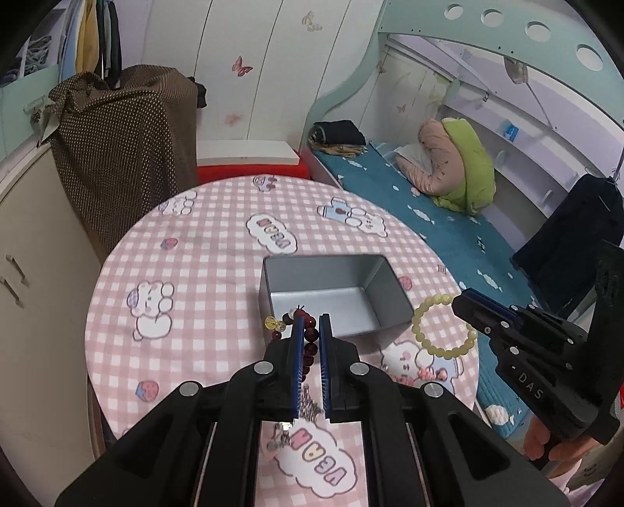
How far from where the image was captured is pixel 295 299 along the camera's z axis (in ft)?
0.950

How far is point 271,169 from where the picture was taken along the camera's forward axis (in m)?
1.302

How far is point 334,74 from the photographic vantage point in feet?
4.060

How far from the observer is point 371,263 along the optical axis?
0.290 m

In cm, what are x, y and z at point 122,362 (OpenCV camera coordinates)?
(-19.8, 10.5, 17.6)

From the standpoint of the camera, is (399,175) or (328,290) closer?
(328,290)

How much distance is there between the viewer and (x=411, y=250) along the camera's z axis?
16.65 inches

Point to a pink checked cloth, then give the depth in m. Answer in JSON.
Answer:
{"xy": [203, 249], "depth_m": 0.308}

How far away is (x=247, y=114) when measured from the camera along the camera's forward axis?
1.288m

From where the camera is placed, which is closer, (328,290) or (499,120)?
(328,290)

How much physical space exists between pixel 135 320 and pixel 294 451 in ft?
0.709

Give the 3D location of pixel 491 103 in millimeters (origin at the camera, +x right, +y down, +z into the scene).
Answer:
(1366, -1212, 1169)

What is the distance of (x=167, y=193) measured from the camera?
714 millimetres

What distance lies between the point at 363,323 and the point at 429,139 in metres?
1.536

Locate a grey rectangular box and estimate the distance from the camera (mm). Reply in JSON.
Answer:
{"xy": [351, 280], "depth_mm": 309}

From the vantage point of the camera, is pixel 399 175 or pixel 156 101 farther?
pixel 399 175

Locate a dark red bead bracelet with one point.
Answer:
(308,337)

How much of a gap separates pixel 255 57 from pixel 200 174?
788 mm

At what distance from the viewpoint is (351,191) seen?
3.741 feet

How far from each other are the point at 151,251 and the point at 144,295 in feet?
0.241
